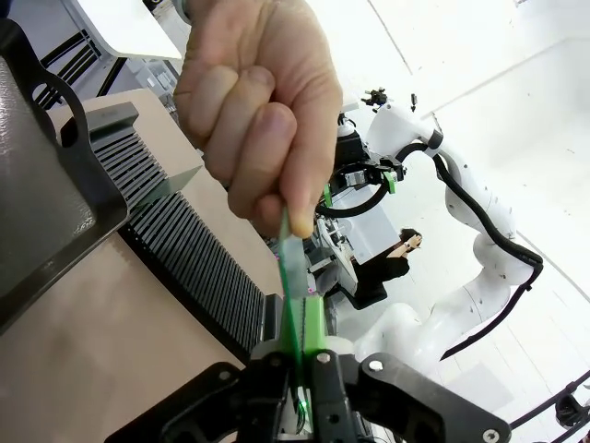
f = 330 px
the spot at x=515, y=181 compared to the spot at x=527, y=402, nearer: the spot at x=527, y=402
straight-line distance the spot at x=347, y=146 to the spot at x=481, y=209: 0.34 m
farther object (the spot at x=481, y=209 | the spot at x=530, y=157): the spot at x=530, y=157
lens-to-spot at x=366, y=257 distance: 2.73 m
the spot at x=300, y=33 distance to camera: 0.15 m
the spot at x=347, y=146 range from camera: 0.53 m
